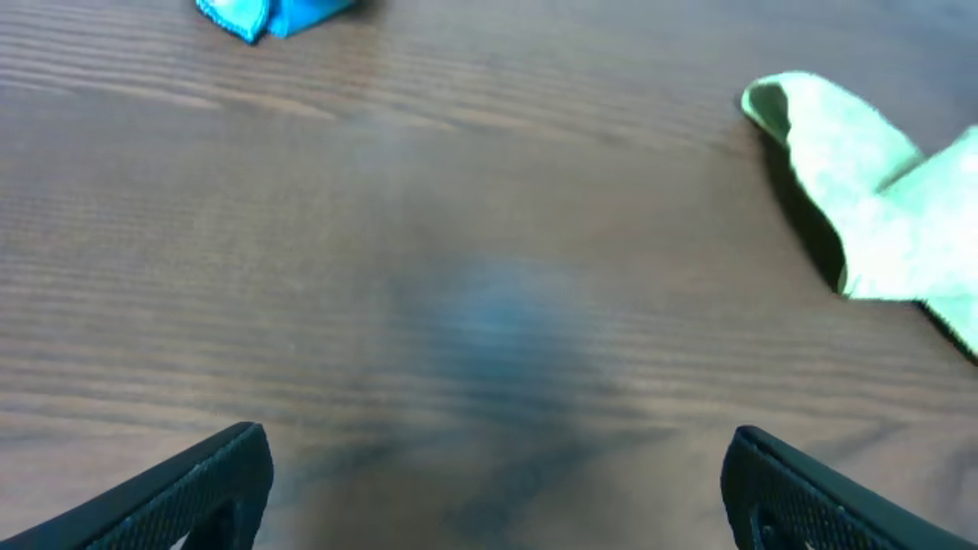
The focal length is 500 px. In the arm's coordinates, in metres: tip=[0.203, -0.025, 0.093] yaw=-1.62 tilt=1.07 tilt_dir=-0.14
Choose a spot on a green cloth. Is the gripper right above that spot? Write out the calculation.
Green cloth: at (894, 197)
Where the gripper would land: (438, 530)
Gap right in the image ≈ 0.255 m
Gap up in the image ≈ 0.182 m
Image right, in the arm's axes = (cos(yaw), sin(yaw)) = (cos(-1.62), sin(-1.62)) = (-0.049, -0.999)
Image up, in the arm's axes = (-sin(yaw), cos(yaw)) = (0.999, -0.049)
Move = gap right · image right + gap up · image up = 0.255 · (-0.049, -0.999) + 0.182 · (0.999, -0.049) = (0.169, -0.264) m
New position = tip + move = (0.203, -0.025) + (0.169, -0.264) = (0.372, -0.289) m
Length of the move = √(0.169² + (-0.264)²) = 0.313 m
Lined up (within 0.02 m)? 0.313 ≥ 0.02, so no
